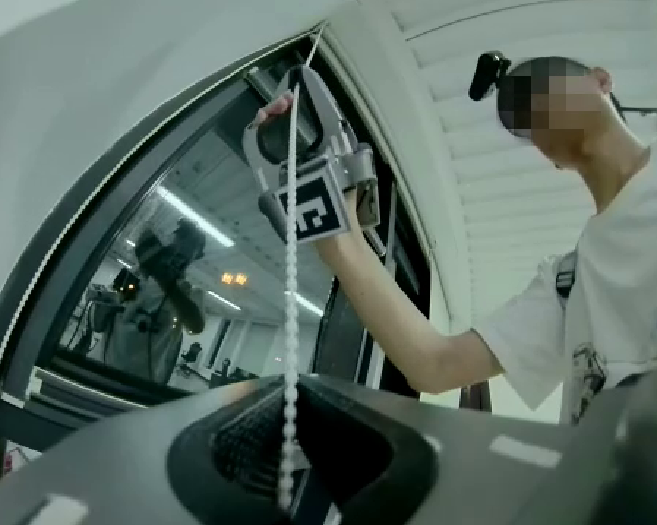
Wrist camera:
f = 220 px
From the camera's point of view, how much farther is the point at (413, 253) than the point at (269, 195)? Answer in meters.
1.570
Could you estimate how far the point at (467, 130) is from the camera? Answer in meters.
1.245
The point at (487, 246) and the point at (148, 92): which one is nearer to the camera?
point at (148, 92)
